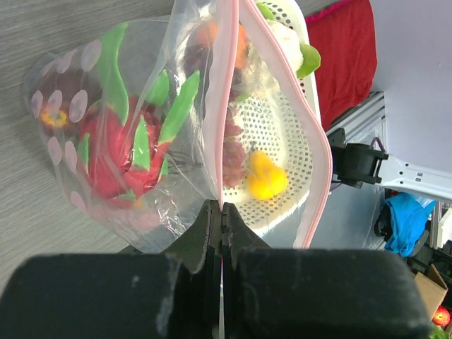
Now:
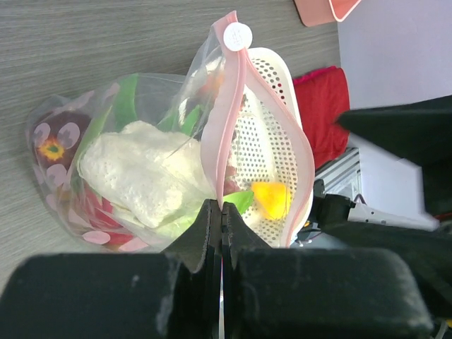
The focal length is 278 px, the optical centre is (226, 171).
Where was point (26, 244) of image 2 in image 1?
[41, 209]
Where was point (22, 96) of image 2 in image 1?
[11, 55]
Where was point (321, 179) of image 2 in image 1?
[342, 127]
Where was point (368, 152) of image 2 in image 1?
[395, 95]
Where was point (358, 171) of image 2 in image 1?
[383, 117]
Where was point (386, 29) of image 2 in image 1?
out of view
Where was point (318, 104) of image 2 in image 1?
[339, 43]
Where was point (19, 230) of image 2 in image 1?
[32, 196]
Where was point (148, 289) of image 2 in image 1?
on the gripper
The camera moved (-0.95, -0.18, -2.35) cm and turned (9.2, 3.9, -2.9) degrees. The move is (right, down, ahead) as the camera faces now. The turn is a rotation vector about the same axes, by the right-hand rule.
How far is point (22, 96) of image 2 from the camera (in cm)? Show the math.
In image 1: (11, 55)
Lens distortion: small
Without the rotation = (11, 55) rotated by (-9.2, -3.9, 2.9) degrees = (-2, 89)
Shift in x = -2 − 22 = -24 px
Pixels from centre = -2 − 226 = -228 px
Depth = (focal length × move right − pixels from centre × move ahead) / shift = (278 × (-0.95) − (-228) × (-2.35)) / (-24) = (-264.1 − 535.8) / (-24) = -799.9 / (-24) = 33.3 cm
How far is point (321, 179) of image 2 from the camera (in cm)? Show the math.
In image 1: (342, 127)
Lens distortion: small
Without the rotation = (342, 127) rotated by (-9.2, -3.9, 2.9) degrees = (320, 178)
Shift in x = 320 − 321 = -1 px, too small to triangulate
Estimated depth ≈ 74.5 cm
